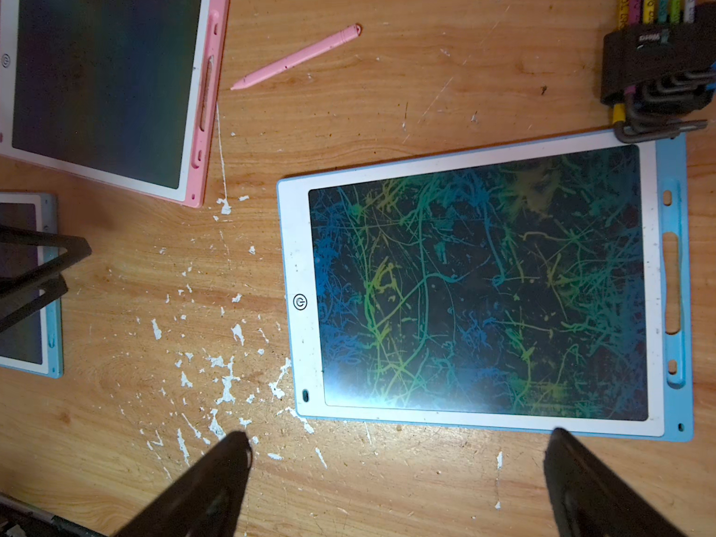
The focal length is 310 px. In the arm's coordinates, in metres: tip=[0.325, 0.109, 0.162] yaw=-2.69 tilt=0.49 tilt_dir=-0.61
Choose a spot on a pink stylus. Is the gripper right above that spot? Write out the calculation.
Pink stylus: pixel (349, 33)
Going straight down, the gripper lands at: (450, 336)
Gap right in the picture ≈ -0.078 m
Gap up in the picture ≈ 0.213 m
Picture right, in the arm's axes = (cos(yaw), sin(yaw)) = (cos(-2.69), sin(-2.69)) = (-0.900, -0.436)
Picture up, in the arm's axes = (-sin(yaw), cos(yaw)) = (0.436, -0.900)
Move = gap right × picture right + gap up × picture up = -0.078 × (-0.900, -0.436) + 0.213 × (0.436, -0.900) = (0.163, -0.158) m
New position = tip + move = (0.325, 0.109) + (0.163, -0.158) = (0.488, -0.049) m
Length of the move = √(0.163² + (-0.158)²) = 0.227 m
Lined up (within 0.02 m)? 0.227 ≥ 0.02, so no
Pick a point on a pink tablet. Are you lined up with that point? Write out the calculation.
Pink tablet: pixel (110, 66)
Going straight down, the gripper lands at: (450, 336)
Gap right in the picture ≈ -0.331 m
Gap up in the picture ≈ 0.227 m
Picture right, in the arm's axes = (cos(yaw), sin(yaw)) = (cos(-2.69), sin(-2.69)) = (-0.900, -0.436)
Picture up, in the arm's axes = (-sin(yaw), cos(yaw)) = (0.436, -0.900)
Move = gap right × picture right + gap up × picture up = -0.331 × (-0.900, -0.436) + 0.227 × (0.436, -0.900) = (0.397, -0.060) m
New position = tip + move = (0.325, 0.109) + (0.397, -0.060) = (0.722, 0.049) m
Length of the move = √(0.397² + (-0.060)²) = 0.402 m
Lined up (within 0.02 m)? 0.402 ≥ 0.02, so no
